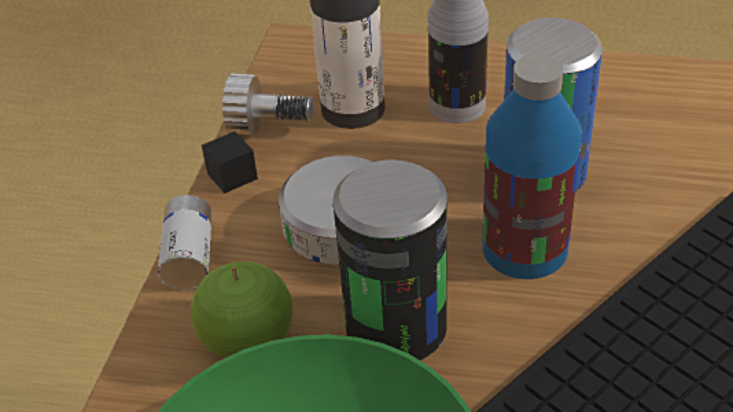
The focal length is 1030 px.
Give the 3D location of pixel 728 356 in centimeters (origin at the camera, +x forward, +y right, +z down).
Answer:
(62.3, 22.5, 9.4)

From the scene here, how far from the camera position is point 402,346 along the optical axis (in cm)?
63.7

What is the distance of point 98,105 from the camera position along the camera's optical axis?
75.97 inches

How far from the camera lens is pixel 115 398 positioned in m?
0.65

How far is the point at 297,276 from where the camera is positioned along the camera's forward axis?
0.72 metres

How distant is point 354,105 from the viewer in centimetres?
81.8

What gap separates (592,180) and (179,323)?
32.1cm

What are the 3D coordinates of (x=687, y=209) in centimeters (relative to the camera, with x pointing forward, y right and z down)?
(74.5, 23.7, 0.2)

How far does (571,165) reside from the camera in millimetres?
646

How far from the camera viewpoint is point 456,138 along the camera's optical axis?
819 mm

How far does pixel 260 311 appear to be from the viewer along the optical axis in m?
0.63
